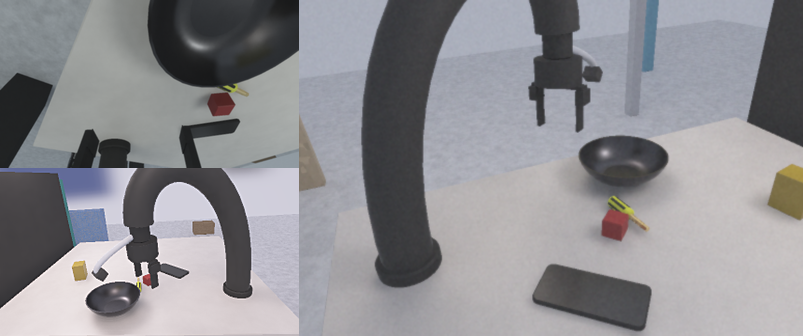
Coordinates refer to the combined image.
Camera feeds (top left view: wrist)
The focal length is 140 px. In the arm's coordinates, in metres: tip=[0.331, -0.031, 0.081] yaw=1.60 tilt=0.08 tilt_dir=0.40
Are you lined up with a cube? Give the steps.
Cube: pixel (220, 104)
Where the gripper would land: (138, 58)
Error right in the picture ≈ 0.138 m
Error up in the picture ≈ -0.086 m
Picture right, in the arm's axes = (cos(yaw), sin(yaw)) = (cos(1.60), sin(1.60)) = (-0.029, 1.000)
Picture up, in the arm's axes = (-sin(yaw), cos(yaw)) = (-1.000, -0.029)
Move = error right × picture right + error up × picture up = 0.138 × (-0.029, 1.000) + (-0.086) × (-1.000, -0.029) = (0.082, 0.140) m
New position = tip + move = (0.331, -0.031) + (0.082, 0.140) = (0.413, 0.109) m
Length of the move = √(0.082² + 0.140²) = 0.162 m
Lined up (within 0.02 m)? 0.162 ≥ 0.02, so no
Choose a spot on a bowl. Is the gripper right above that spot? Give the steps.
Bowl: pixel (222, 38)
Where the gripper would land: (138, 58)
Error right in the picture ≈ 0.110 m
Error up in the picture ≈ 0.027 m
Picture right, in the arm's axes = (cos(yaw), sin(yaw)) = (cos(1.60), sin(1.60)) = (-0.029, 1.000)
Picture up, in the arm's axes = (-sin(yaw), cos(yaw)) = (-1.000, -0.029)
Move = error right × picture right + error up × picture up = 0.110 × (-0.029, 1.000) + 0.027 × (-1.000, -0.029) = (-0.030, 0.109) m
New position = tip + move = (0.331, -0.031) + (-0.030, 0.109) = (0.301, 0.078) m
Length of the move = √((-0.030)² + 0.109²) = 0.113 m
Lined up (within 0.02 m)? 0.113 ≥ 0.02, so no
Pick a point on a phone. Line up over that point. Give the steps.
Phone: pixel (214, 128)
Where the gripper would land: (138, 58)
Error right in the picture ≈ 0.177 m
Error up in the picture ≈ -0.216 m
Picture right, in the arm's axes = (cos(yaw), sin(yaw)) = (cos(1.60), sin(1.60)) = (-0.029, 1.000)
Picture up, in the arm's axes = (-sin(yaw), cos(yaw)) = (-1.000, -0.029)
Move = error right × picture right + error up × picture up = 0.177 × (-0.029, 1.000) + (-0.216) × (-1.000, -0.029) = (0.211, 0.183) m
New position = tip + move = (0.331, -0.031) + (0.211, 0.183) = (0.542, 0.152) m
Length of the move = √(0.211² + 0.183²) = 0.279 m
Lined up before moving (within 0.02 m)? 0.279 ≥ 0.02, so no
